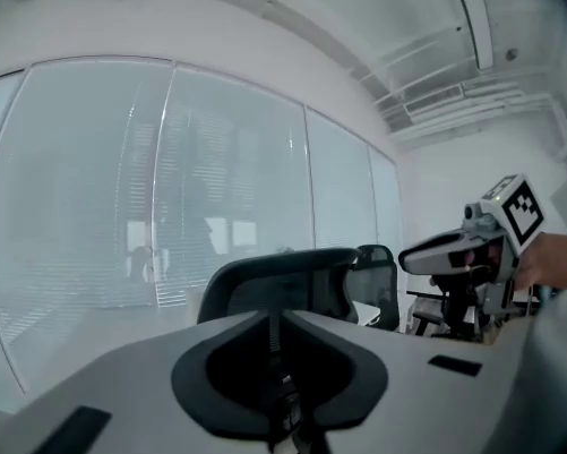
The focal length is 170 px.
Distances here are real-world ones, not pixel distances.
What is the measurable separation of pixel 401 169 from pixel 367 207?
1.801m

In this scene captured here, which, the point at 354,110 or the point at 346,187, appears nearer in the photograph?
the point at 346,187

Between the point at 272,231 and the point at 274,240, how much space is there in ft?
0.204

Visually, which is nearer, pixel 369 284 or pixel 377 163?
pixel 369 284

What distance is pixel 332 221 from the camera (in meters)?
1.478

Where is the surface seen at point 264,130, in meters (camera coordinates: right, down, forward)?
(-0.134, -0.701, 1.146)

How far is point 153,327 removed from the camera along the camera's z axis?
0.651 metres

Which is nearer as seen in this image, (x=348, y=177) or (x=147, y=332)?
(x=147, y=332)

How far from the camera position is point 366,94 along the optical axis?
233.8 centimetres

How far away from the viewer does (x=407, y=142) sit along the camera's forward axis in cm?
272.4

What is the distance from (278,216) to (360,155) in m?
1.469

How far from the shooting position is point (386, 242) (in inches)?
85.12

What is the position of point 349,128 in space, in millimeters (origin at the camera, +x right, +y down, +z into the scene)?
(784, -1171, 1820)

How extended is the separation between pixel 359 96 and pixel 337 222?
2.161 m

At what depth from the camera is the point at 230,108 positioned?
1002mm

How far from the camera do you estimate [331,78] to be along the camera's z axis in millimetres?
1747

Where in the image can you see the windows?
(142, 195)

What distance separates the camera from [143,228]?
2.272 feet
